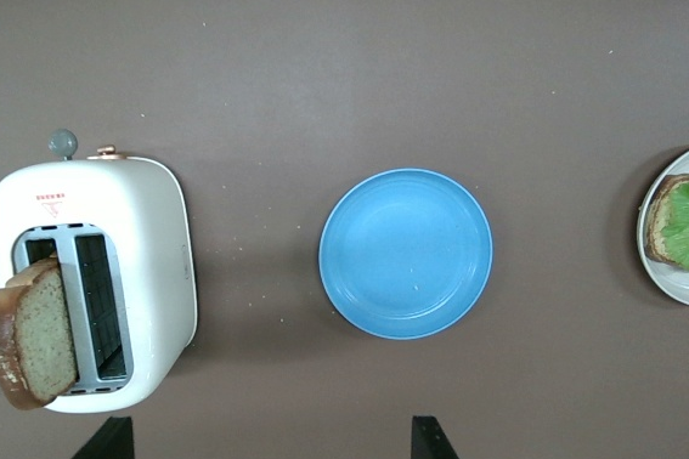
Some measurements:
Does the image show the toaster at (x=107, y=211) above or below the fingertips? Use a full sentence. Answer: In the image, the toaster at (x=107, y=211) is above the fingertips.
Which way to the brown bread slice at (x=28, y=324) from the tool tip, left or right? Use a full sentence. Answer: Relative to the end effector, the brown bread slice at (x=28, y=324) falls on the left.
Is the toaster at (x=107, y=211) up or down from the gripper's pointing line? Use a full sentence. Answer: In gripper coordinates, pointing straight at the toaster at (x=107, y=211) requires the gripper to move up.
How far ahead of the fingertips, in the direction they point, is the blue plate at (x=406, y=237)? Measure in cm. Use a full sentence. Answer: The approach-axis offset between the TCP and the blue plate at (x=406, y=237) is 39.0 centimeters.
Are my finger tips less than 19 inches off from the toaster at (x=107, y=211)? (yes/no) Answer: yes
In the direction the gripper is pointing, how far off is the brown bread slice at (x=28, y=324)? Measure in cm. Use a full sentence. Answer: In the pointing direction, the distance still to close between the jaws and the brown bread slice at (x=28, y=324) is 18.2 centimeters.
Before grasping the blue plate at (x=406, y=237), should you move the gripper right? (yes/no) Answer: yes
